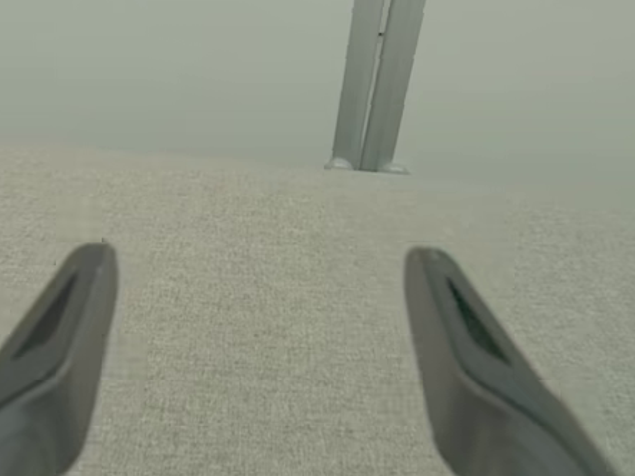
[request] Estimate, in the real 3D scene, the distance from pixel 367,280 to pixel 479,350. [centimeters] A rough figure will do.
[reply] 28 cm.
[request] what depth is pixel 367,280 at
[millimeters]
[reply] 367 mm.
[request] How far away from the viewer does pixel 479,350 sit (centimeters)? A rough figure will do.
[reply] 9 cm.
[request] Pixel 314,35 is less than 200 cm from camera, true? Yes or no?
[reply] Yes.
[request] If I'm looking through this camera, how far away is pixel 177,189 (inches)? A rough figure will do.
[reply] 17 in.
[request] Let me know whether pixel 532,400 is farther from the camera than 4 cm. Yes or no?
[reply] Yes.
